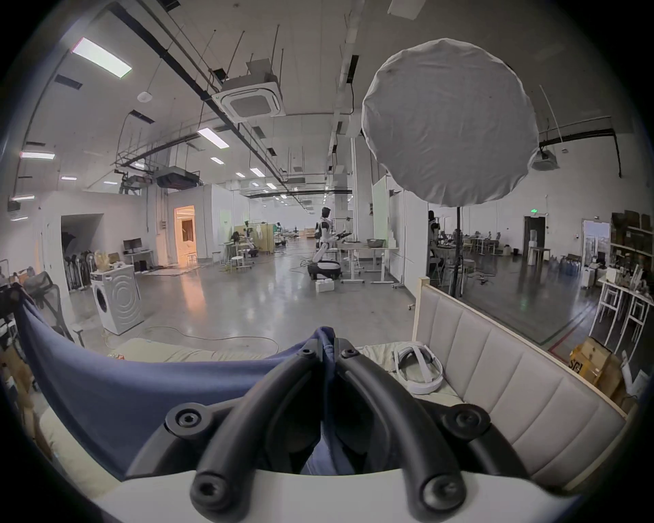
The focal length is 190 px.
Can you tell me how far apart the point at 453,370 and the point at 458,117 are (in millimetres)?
1028

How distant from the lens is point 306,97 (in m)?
4.40

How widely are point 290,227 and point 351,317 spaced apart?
5647mm

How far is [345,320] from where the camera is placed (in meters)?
2.37

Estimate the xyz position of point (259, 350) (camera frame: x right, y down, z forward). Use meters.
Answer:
(-0.679, 0.892, 1.749)

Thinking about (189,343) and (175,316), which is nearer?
(189,343)

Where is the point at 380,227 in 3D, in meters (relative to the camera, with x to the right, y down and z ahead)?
(1.140, -0.735, 3.961)

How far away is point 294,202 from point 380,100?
6993 millimetres

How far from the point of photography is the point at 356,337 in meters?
1.97

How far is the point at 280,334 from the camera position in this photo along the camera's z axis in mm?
2080

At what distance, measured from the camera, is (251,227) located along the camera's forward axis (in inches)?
270.43

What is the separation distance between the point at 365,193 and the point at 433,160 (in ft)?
17.40

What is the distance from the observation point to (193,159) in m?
5.53

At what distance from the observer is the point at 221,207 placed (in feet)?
21.64

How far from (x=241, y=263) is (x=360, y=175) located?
465.6 cm

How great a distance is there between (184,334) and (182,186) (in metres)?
6.42

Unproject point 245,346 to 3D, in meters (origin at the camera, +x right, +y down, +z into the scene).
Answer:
(-0.863, 0.885, 1.803)

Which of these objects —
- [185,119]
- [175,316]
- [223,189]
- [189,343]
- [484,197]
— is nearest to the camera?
[484,197]

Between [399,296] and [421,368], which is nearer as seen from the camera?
[421,368]

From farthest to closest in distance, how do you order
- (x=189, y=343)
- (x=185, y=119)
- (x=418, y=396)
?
(x=185, y=119) > (x=189, y=343) > (x=418, y=396)

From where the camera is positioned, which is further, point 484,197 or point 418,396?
point 484,197

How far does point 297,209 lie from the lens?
7283 mm

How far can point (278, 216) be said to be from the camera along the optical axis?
7.32 metres
